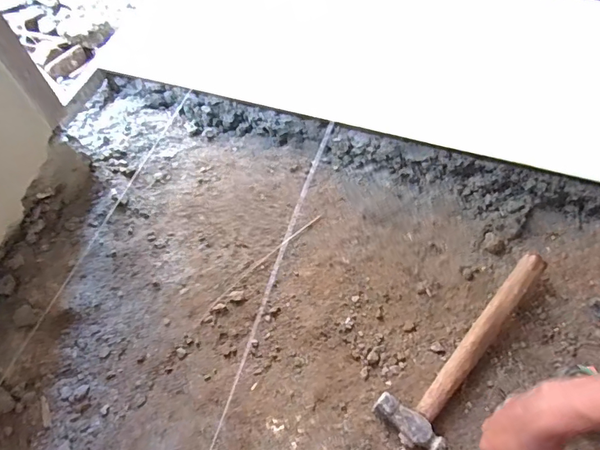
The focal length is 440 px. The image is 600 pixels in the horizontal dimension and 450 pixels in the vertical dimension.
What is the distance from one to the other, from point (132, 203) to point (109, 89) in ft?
0.957

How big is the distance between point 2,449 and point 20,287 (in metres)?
0.236

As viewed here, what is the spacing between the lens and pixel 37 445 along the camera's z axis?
0.577 metres

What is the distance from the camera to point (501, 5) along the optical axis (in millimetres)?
1020

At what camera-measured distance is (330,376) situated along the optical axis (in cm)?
61.2

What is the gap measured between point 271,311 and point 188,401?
0.170 meters

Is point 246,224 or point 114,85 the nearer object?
point 246,224

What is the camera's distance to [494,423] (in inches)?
17.06

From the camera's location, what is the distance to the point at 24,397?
0.606m

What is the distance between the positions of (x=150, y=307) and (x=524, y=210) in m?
0.627

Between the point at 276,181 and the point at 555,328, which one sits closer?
the point at 555,328

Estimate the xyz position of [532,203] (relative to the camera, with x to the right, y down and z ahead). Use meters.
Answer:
(0.388, -0.035, 0.728)

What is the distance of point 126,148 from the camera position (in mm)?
833

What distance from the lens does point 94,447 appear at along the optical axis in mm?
578

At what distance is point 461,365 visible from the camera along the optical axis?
0.574m

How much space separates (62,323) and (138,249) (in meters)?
0.159

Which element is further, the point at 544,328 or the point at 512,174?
the point at 512,174

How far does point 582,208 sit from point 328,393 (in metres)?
0.510

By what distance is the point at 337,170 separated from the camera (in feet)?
2.636

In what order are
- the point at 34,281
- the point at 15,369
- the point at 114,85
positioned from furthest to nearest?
the point at 114,85 > the point at 34,281 > the point at 15,369

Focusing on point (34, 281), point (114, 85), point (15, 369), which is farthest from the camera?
point (114, 85)

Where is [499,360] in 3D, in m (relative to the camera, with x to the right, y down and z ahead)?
(0.282, 0.191, 0.611)

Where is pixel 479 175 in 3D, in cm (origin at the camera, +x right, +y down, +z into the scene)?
(30.7, -8.5, 75.1)
